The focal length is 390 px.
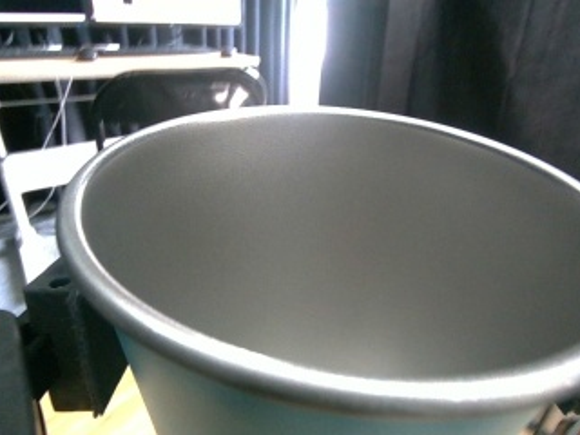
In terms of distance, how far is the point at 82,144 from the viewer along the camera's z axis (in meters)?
1.608

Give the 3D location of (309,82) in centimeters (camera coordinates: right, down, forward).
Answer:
(10.1, -73.0, 212.8)

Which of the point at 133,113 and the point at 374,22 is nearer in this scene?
the point at 133,113

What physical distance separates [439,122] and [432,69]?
175mm

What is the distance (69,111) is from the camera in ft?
5.519

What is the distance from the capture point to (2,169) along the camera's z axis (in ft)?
4.670

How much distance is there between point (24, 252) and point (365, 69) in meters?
1.493

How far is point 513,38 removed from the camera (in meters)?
1.103

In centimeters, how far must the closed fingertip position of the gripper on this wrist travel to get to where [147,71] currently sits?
90.4

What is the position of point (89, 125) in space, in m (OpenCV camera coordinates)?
(-0.917, -0.419, 1.772)

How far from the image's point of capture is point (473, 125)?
126.1cm

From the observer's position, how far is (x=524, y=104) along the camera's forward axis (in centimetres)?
112.9

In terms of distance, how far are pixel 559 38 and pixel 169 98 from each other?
100.4cm

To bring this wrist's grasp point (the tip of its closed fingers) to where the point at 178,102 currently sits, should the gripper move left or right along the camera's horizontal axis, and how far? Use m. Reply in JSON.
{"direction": "left", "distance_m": 0.281}

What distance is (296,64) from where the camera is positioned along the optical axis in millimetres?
2085

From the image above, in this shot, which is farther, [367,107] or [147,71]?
[367,107]

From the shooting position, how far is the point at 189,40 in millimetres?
1803

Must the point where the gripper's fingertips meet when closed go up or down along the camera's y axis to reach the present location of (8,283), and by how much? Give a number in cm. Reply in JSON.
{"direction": "down", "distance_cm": 23.2}

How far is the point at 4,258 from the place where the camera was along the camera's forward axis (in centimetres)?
153.5

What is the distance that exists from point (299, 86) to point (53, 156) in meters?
1.257

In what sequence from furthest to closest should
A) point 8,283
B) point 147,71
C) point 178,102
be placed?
point 8,283 → point 178,102 → point 147,71

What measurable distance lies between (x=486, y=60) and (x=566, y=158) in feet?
1.186

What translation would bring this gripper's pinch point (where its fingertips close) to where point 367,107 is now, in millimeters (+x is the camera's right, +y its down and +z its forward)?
(271, -405, 1317)

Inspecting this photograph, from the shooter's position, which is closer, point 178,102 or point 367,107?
point 178,102

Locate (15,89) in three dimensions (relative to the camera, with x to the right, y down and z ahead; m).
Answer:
(-1.047, -0.488, 1.464)

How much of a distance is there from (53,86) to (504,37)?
1626mm

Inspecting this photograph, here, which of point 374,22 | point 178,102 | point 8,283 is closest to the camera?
point 178,102
